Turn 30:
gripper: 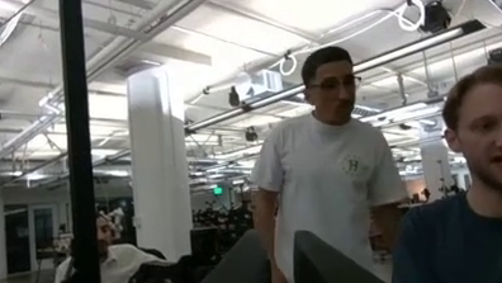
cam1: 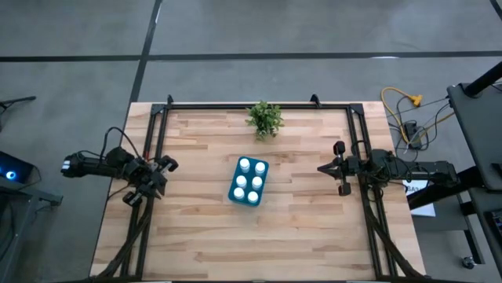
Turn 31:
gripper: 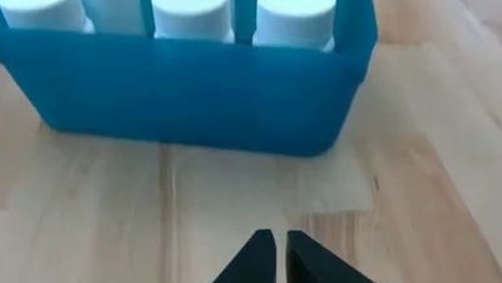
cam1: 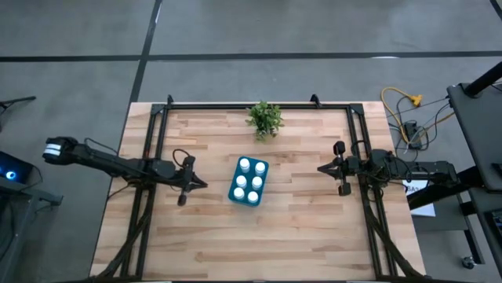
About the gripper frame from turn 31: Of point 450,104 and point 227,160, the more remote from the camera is point 450,104.
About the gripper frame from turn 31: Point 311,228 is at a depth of 17 centimetres.
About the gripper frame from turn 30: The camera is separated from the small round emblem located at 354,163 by 114 centimetres.
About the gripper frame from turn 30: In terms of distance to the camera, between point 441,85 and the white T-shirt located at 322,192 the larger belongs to point 441,85.
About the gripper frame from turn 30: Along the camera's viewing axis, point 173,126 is 355 centimetres out.
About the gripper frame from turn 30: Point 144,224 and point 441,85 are 368 centimetres apart.
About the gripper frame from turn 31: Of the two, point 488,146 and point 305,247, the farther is point 488,146.
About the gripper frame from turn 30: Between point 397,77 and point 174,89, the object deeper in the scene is point 397,77.
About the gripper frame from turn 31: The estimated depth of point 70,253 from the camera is 16 centimetres.
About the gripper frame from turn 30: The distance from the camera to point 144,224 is 341 centimetres.
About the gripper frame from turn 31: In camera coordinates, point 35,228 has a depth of 17 centimetres.
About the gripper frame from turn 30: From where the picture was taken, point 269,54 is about 416 centimetres away.
